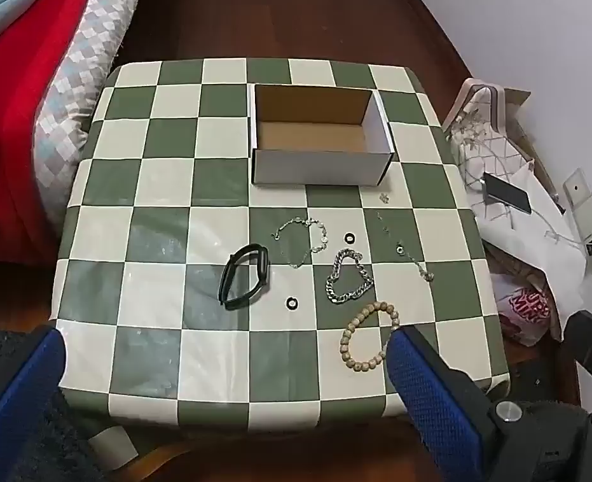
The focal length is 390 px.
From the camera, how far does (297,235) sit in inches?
19.47

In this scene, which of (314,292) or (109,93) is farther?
(109,93)

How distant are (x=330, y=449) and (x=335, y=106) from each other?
0.695 metres

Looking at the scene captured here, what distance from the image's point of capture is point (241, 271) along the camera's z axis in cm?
46.2

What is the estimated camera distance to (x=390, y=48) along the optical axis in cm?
146.8

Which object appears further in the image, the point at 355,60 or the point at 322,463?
the point at 355,60

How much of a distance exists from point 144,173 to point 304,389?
354 millimetres

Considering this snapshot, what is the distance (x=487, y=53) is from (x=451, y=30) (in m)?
0.298

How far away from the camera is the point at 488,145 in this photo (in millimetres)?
978

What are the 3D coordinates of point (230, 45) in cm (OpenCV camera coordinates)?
(-22.9, -74.6, 134.5)

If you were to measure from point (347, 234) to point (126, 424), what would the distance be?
1.162 feet

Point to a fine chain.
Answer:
[426,274]

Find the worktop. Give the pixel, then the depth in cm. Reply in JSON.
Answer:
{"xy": [156, 189], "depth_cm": 49.7}

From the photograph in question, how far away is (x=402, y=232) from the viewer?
20.38 inches

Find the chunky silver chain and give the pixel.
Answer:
[347,276]

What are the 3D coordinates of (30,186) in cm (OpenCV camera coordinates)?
(-41.8, -8.3, 51.2)

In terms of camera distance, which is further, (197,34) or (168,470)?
(197,34)

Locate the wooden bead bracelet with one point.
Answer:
(371, 335)

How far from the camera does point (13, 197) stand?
519 mm

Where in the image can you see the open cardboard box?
(320, 144)

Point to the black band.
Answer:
[243,276]

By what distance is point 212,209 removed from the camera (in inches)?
19.51

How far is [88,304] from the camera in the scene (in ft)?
1.351
